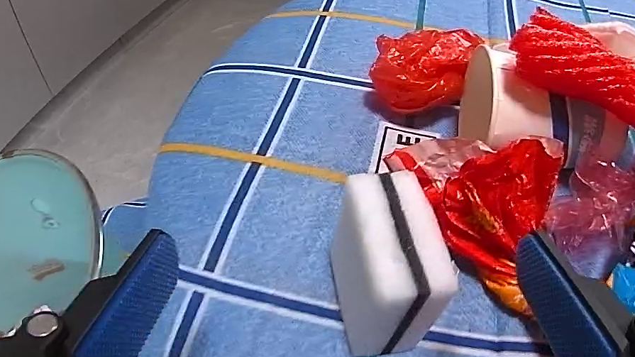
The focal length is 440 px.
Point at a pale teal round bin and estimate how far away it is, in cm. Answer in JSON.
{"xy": [12, 213], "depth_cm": 29.0}
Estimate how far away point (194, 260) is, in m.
0.190
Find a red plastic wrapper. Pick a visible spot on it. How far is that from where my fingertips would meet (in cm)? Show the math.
Where the fingertips would meet: at (345, 230), depth ≈ 13.1 cm
Red plastic wrapper: at (418, 72), depth ≈ 24.8 cm
Ahead = object depth − fingertip depth = 24.8 − 13.1 = 11.7 cm
Right of the fingertips ≈ 4.1 cm
Down from the fingertips ≈ -5.9 cm
Total distance = √(ahead² + right² + down²) = √(11.7² + 4.1² + (-5.9)²) = 13.7 cm
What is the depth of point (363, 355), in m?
0.155
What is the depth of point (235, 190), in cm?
22.3
